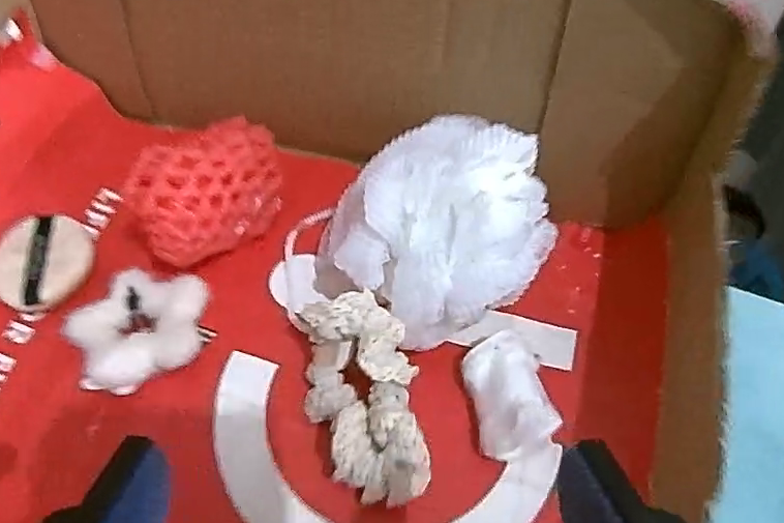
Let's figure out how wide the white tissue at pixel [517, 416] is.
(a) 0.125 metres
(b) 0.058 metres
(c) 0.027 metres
(c)
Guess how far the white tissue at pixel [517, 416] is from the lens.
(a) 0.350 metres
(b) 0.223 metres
(b)
